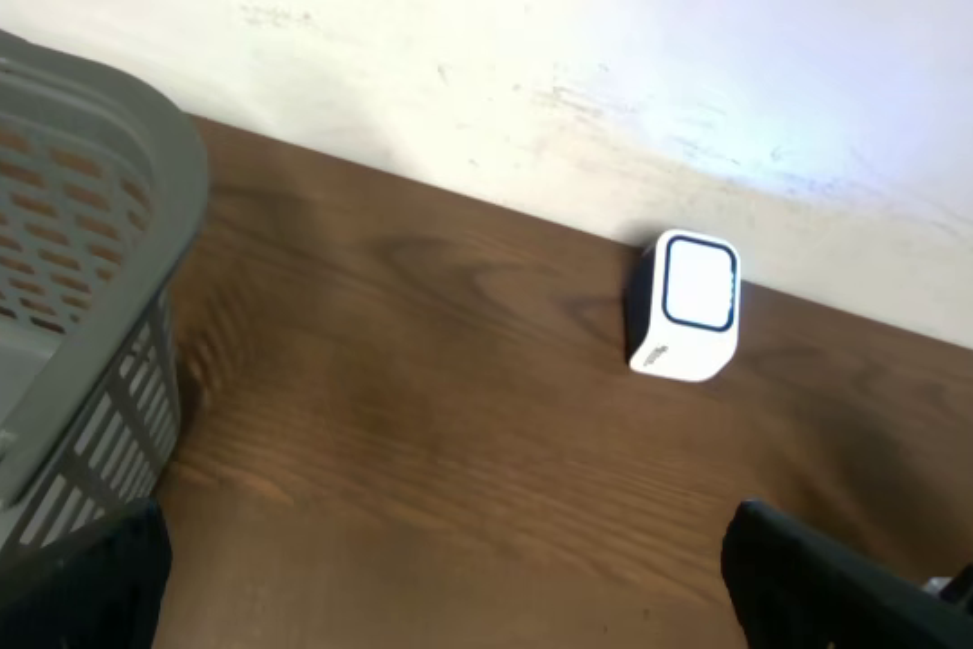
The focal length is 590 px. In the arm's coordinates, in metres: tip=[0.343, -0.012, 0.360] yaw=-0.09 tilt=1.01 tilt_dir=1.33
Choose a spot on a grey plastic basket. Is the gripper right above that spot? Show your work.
Grey plastic basket: at (35, 159)
Going straight down, the gripper lands at: (315, 638)
Error right in the image ≈ -0.180 m
Error up in the image ≈ 0.210 m
Image right, in the arm's axes = (cos(yaw), sin(yaw)) = (cos(-0.09), sin(-0.09)) = (0.996, -0.090)
Image up, in the arm's axes = (-sin(yaw), cos(yaw)) = (0.090, 0.996)
Move = error right × image right + error up × image up = -0.180 × (0.996, -0.090) + 0.210 × (0.090, 0.996) = (-0.160, 0.225) m
New position = tip + move = (0.343, -0.012) + (-0.160, 0.225) = (0.183, 0.213) m
Length of the move = √((-0.160)² + 0.225²) = 0.276 m
Lined up (within 0.02 m)? 0.276 ≥ 0.02, so no
